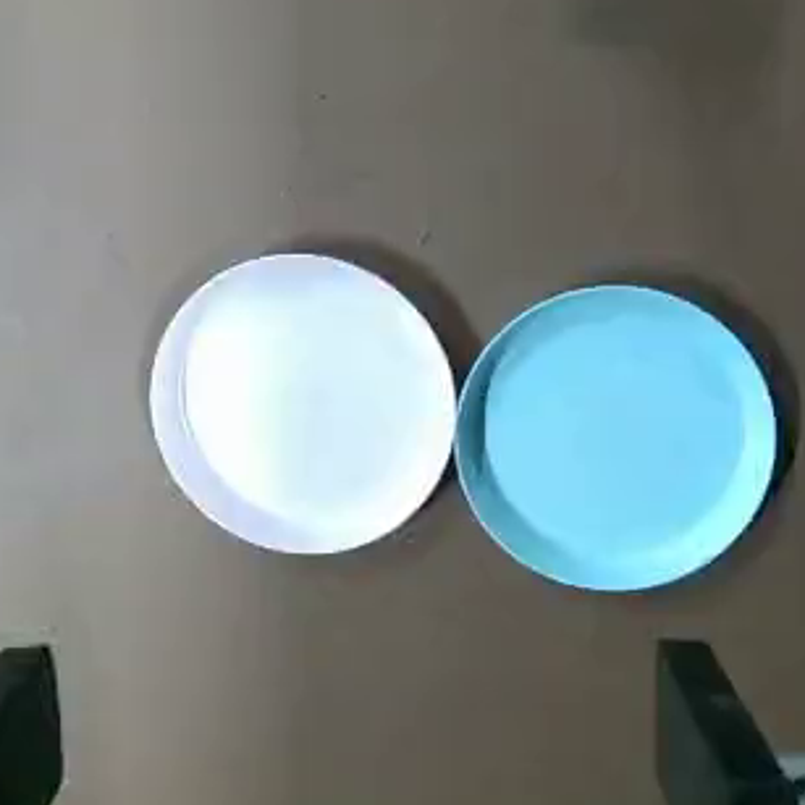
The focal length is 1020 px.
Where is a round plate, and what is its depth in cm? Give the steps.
Pixel: (302, 407)
Edge pixels: (150, 403), (454, 403)
Apparent span = 454 - 150 = 304 px
Real span ≈ 18.3 cm
Distance from the camera = focal length * real span / apparent span = 1020 * 18.3 / 304 = 61.4 cm
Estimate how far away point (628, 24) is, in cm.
56.3
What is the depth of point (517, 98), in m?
0.576
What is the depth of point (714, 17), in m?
0.557
